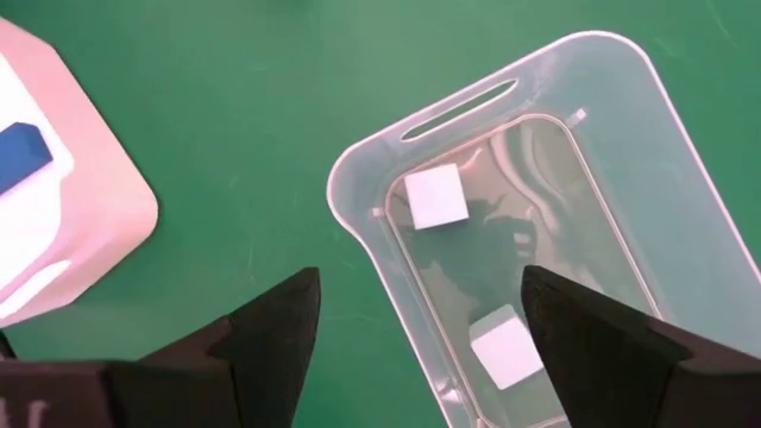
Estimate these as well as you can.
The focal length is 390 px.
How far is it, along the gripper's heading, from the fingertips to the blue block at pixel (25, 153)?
18.3 cm.
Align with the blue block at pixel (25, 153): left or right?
Left.
